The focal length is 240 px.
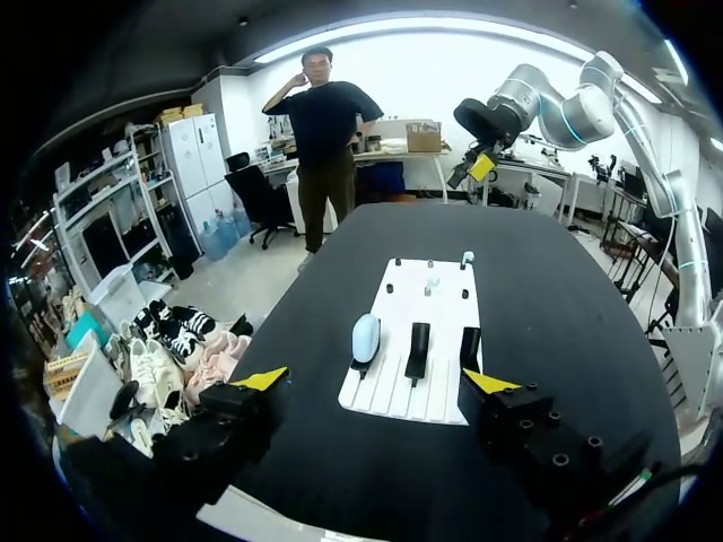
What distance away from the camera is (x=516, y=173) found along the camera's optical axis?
2.432 metres

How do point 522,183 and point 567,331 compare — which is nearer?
point 567,331

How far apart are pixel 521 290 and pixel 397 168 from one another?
2.724m

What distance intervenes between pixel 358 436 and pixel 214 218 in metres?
3.106

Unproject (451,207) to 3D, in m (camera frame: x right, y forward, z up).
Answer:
(0.231, 0.701, 0.243)

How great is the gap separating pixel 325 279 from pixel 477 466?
389mm

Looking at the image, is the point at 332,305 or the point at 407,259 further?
the point at 407,259

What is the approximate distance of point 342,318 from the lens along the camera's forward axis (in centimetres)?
35.8

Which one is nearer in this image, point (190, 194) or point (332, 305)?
point (332, 305)

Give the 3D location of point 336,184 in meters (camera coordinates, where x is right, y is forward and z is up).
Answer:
(-0.276, 1.463, 0.658)

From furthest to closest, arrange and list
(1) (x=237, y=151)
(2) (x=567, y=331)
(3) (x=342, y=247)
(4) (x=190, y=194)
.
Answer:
(1) (x=237, y=151) > (4) (x=190, y=194) > (3) (x=342, y=247) > (2) (x=567, y=331)

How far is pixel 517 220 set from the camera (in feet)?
1.977

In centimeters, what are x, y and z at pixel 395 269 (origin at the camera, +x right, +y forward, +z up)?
(3.3, 43.5, 2.7)

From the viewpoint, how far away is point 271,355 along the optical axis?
311 mm

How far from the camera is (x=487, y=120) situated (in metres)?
0.286

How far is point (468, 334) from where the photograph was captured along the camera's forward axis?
0.255 meters

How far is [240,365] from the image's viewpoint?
29.6cm

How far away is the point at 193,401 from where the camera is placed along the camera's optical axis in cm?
43.2

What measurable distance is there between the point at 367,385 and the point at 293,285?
27.1 centimetres

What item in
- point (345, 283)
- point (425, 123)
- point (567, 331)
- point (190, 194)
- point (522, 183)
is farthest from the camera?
point (522, 183)

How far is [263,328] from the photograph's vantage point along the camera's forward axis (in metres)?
0.357

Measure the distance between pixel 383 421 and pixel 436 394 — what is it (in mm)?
65

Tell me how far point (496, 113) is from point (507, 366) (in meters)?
0.396
